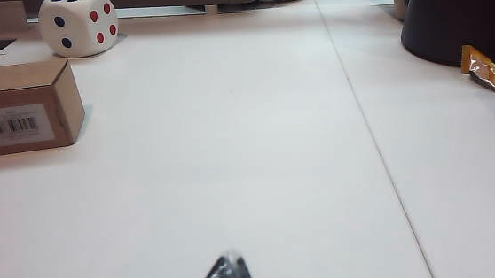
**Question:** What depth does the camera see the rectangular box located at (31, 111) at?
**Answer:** About 0.376 meters

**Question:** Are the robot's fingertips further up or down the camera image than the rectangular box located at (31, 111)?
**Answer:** Down

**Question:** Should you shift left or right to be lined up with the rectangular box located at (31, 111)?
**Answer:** Left

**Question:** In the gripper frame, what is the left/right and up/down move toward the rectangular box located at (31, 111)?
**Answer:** 0.216 meters to the left, then 0.123 meters down

